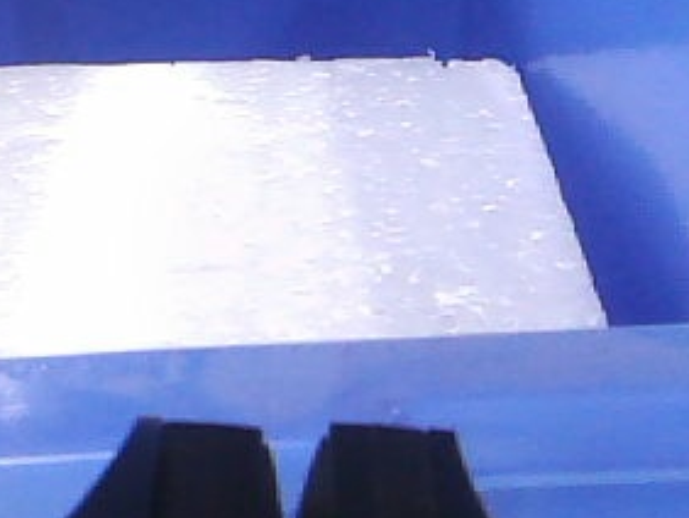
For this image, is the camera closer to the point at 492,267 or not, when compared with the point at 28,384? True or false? False.
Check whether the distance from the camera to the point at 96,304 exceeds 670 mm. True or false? False.
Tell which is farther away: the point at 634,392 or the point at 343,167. The point at 343,167.
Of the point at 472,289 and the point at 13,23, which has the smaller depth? The point at 472,289.
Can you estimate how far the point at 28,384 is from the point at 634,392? Around 81 mm.
